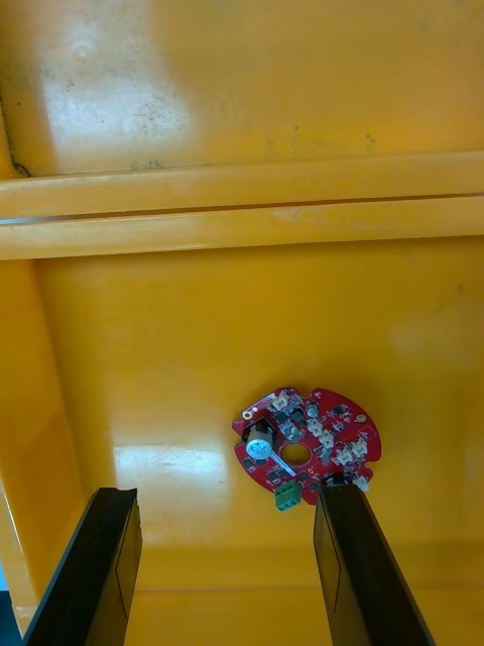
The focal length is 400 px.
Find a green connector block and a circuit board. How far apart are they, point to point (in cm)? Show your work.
Green connector block: at (286, 497), depth ≈ 26.2 cm
Circuit board: at (333, 434), depth ≈ 24.4 cm
Offset in the image plane ≈ 5.4 cm
Depth offset = 26.2 − 24.4 = 1.8 cm
Straight-line distance = √(offset in the image plane² + depth offset²) = √(5.4² + 1.8²) = 5.7 cm
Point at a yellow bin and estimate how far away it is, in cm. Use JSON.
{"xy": [168, 223], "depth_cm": 16.1}
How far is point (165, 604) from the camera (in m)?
0.295
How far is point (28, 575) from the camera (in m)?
0.219
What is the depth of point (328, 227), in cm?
15.8
